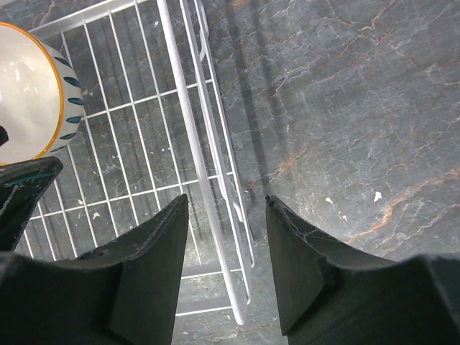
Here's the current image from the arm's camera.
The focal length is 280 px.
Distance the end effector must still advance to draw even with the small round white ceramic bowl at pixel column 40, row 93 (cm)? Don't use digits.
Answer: eleven centimetres
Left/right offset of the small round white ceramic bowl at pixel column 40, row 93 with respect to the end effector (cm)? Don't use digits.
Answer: fifteen centimetres left
